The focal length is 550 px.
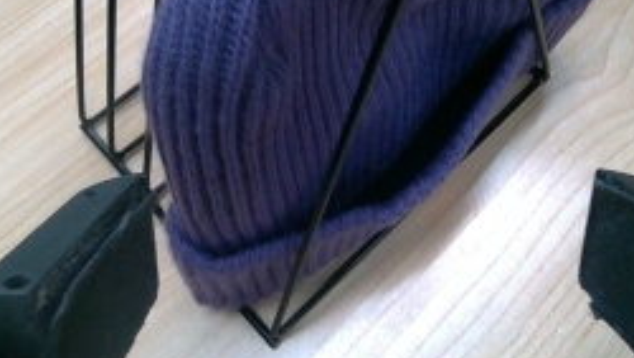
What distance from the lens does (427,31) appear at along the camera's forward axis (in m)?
0.20

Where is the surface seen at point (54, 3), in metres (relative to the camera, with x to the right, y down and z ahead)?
(-0.167, -0.111, 0.345)

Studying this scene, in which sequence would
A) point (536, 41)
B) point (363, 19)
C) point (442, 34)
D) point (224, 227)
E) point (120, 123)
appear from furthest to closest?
point (120, 123) → point (536, 41) → point (442, 34) → point (224, 227) → point (363, 19)

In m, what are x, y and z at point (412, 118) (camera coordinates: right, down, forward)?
(0.039, -0.025, 0.226)

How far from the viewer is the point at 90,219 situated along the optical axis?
0.08 metres

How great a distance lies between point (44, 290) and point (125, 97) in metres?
0.26

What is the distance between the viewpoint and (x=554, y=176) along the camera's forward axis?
0.26 metres

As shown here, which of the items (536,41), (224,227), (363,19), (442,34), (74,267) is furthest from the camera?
(536,41)

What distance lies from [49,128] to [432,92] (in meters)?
0.21

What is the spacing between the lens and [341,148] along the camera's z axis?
158 millimetres

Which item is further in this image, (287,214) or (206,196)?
(287,214)

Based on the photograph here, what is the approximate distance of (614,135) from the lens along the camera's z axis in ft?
0.87

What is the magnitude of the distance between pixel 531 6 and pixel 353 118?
3.83 inches

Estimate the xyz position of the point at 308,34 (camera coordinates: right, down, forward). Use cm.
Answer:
(-0.2, -3.9, 14.8)

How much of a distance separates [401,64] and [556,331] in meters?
0.13

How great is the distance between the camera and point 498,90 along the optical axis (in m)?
0.22

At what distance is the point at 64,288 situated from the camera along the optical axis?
0.227ft

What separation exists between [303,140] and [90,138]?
16.4 cm

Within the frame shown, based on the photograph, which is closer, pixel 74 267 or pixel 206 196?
pixel 74 267

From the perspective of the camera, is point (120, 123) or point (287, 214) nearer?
point (287, 214)

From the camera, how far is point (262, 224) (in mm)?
188

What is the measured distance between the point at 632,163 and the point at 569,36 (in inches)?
3.14

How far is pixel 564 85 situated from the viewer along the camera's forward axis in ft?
0.93
